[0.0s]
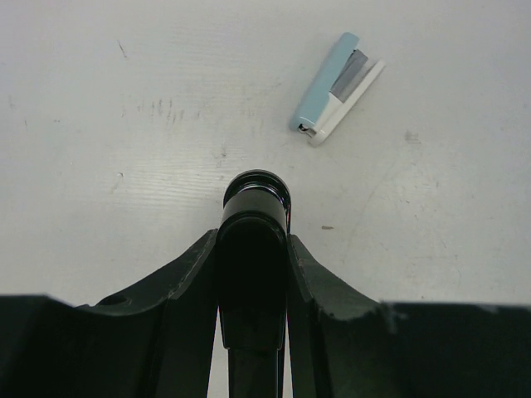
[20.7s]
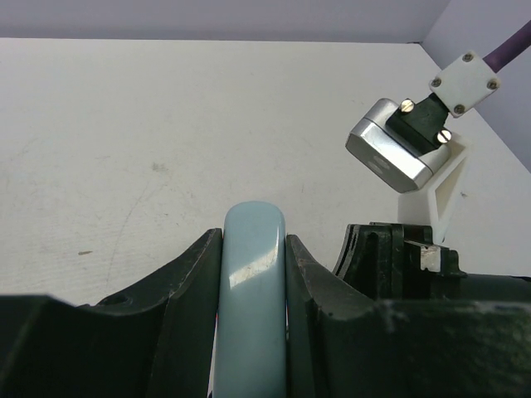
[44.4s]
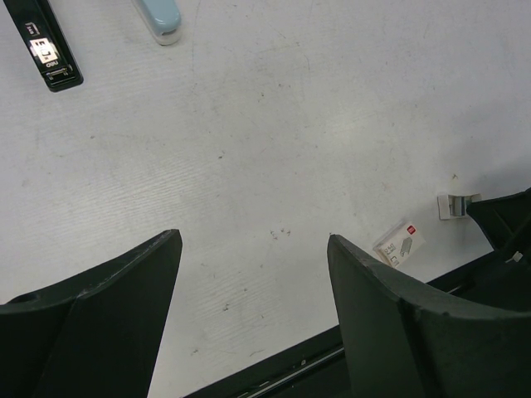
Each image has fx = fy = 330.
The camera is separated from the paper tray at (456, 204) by 0.398 meters.
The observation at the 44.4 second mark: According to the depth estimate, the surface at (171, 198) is 0.326 meters from the camera.
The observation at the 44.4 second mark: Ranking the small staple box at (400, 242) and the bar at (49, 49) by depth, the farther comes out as the small staple box.
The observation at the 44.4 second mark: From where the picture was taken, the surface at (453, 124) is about 0.413 meters away.
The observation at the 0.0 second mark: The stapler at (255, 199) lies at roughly 0.138 meters from the camera.
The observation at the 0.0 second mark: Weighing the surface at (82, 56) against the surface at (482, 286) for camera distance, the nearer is the surface at (82, 56).
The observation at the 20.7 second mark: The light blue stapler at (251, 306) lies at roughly 0.122 meters from the camera.
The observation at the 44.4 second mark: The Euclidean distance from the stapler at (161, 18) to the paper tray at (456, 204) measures 0.388 meters.
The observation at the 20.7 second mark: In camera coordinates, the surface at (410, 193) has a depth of 0.153 meters.
